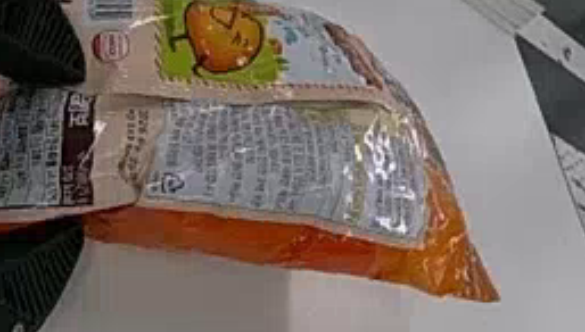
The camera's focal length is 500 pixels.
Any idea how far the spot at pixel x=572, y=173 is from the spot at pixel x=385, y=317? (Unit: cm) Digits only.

263

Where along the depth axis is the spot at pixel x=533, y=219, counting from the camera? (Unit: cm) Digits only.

43

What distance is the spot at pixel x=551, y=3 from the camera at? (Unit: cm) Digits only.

407

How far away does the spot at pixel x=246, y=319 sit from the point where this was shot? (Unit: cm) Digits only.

23

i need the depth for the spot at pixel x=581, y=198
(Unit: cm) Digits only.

247

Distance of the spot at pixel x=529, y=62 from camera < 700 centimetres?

Yes

